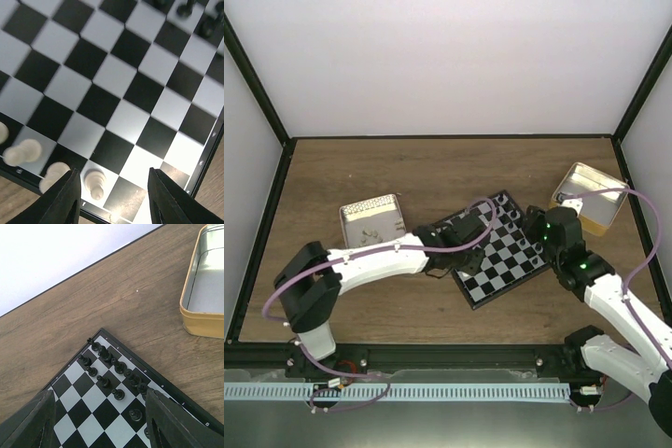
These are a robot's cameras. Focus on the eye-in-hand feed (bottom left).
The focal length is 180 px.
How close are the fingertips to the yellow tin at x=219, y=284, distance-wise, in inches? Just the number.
12.2
